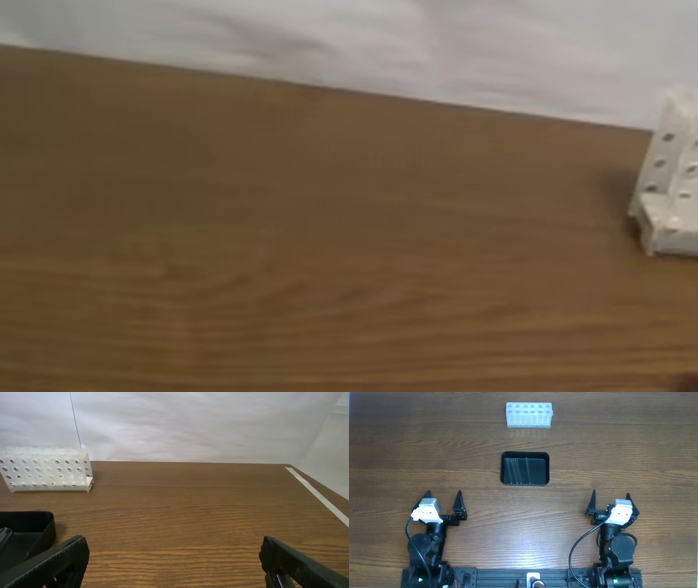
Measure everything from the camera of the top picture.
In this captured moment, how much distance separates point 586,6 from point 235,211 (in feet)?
1.046

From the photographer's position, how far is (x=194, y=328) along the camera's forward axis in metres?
0.373

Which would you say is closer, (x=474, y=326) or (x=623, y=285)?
(x=474, y=326)

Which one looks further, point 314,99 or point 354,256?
point 314,99

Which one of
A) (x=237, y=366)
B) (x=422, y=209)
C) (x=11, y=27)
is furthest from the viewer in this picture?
(x=11, y=27)

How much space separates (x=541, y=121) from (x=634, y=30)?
10.1 centimetres

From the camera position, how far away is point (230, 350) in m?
0.362

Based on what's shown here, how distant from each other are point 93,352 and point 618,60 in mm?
449

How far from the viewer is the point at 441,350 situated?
0.374m

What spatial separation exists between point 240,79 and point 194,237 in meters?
0.221

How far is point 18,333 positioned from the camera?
0.360 m

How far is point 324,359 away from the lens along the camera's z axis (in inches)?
14.27

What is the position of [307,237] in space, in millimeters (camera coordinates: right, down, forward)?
(-22, 24, 446)

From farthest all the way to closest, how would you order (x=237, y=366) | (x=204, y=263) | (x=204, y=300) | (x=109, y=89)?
(x=109, y=89), (x=204, y=263), (x=204, y=300), (x=237, y=366)

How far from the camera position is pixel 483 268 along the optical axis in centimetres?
43.6

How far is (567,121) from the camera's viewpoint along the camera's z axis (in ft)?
2.054

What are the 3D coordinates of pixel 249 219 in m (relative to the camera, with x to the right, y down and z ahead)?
(-0.056, 0.013, 0.457)

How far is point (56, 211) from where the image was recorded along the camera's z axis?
0.446 m

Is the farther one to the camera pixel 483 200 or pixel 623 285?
pixel 483 200

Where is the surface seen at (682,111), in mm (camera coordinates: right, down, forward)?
(201, -51, 448)

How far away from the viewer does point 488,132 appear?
1.941ft

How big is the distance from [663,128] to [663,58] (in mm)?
172

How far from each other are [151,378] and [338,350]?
0.276 ft
